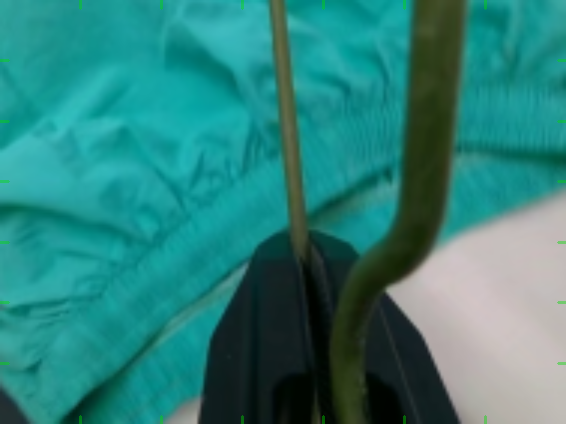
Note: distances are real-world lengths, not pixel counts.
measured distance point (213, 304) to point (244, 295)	65 mm.
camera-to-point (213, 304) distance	134 mm.
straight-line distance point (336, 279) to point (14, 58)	144 mm.
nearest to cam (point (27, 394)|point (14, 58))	Point (27, 394).
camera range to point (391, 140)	144 mm.
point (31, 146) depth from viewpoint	134 mm.
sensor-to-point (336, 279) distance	72 mm.
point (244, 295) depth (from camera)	72 mm.
